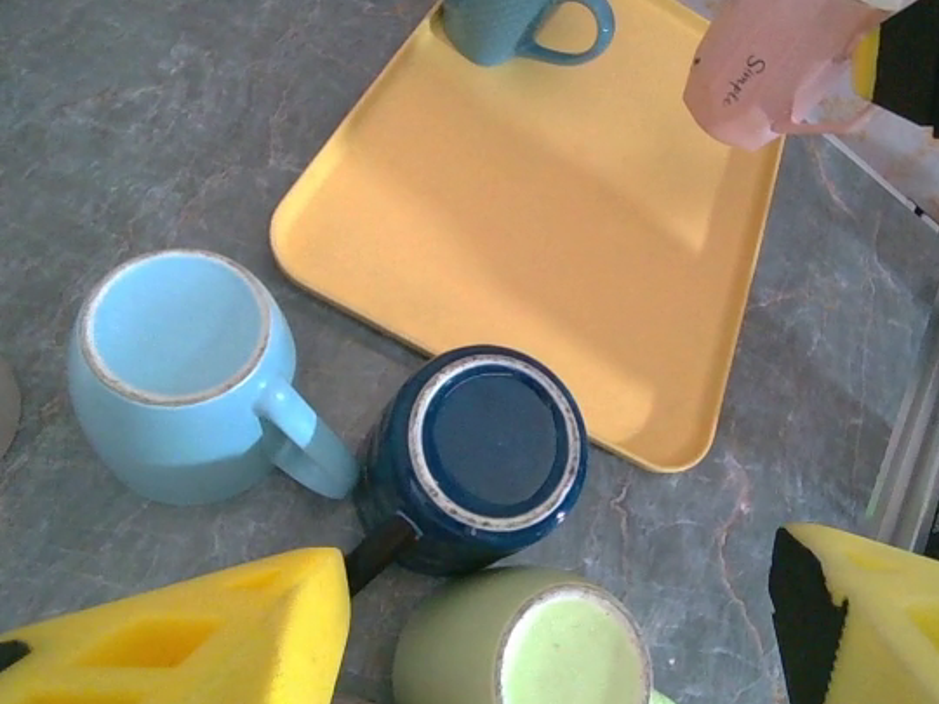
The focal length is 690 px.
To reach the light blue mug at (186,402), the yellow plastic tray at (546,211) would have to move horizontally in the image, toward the left.
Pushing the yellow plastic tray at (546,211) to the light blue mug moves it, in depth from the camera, closer
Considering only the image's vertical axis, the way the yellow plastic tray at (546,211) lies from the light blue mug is up.
